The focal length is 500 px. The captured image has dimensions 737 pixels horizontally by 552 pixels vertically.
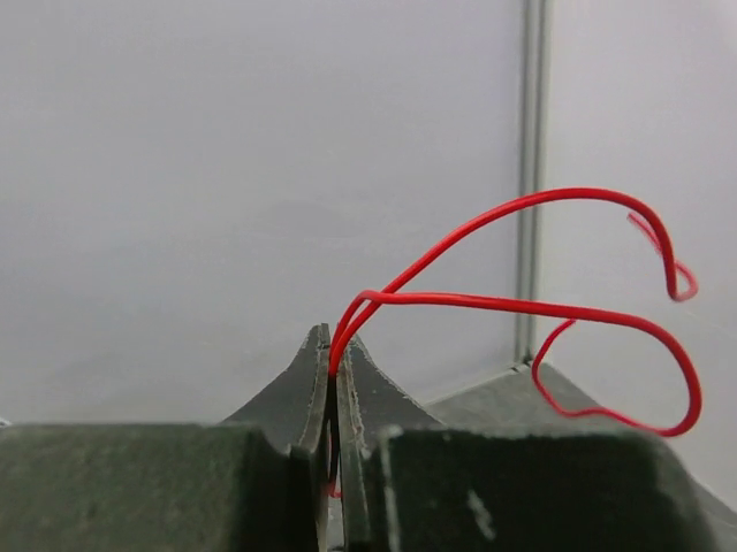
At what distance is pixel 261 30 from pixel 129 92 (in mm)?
181

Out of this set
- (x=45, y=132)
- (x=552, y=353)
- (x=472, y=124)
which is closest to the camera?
(x=45, y=132)

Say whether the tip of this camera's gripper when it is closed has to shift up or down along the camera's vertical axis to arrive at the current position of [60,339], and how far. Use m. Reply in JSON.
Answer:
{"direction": "down", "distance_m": 0.073}

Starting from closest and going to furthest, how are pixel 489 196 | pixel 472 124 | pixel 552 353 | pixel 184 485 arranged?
pixel 184 485
pixel 472 124
pixel 489 196
pixel 552 353

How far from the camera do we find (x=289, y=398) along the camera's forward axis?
8.8 centimetres

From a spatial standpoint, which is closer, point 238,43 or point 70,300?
point 238,43

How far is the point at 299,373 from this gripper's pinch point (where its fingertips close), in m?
0.046

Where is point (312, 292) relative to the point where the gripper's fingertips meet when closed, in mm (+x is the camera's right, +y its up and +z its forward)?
(-80, -9, 644)

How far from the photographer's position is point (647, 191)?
65.9cm

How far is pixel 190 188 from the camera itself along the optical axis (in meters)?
0.660

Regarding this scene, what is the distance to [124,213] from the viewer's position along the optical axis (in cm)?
64.1

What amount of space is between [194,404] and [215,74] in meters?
0.506

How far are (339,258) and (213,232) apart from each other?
198 mm

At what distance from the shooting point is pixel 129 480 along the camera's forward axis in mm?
31

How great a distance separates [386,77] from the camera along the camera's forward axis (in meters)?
0.699

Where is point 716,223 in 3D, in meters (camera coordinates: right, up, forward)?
(0.395, 0.060, 0.586)

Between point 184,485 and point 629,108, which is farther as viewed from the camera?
point 629,108

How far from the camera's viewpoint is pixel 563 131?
0.763 meters

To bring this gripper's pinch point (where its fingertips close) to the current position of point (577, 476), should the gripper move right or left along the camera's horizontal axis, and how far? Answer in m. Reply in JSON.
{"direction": "right", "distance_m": 0.024}

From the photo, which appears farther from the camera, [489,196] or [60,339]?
[489,196]

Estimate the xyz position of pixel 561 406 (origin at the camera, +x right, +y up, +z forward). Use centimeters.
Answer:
(32.1, -21.8, 84.8)

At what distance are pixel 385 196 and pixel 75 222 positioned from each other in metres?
0.436

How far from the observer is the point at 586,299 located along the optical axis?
0.818 metres

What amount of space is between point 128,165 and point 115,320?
0.741 feet

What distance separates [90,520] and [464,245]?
85.7 centimetres

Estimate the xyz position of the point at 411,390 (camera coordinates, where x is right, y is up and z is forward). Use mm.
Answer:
(81, -218, 954)

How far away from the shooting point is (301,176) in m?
0.711
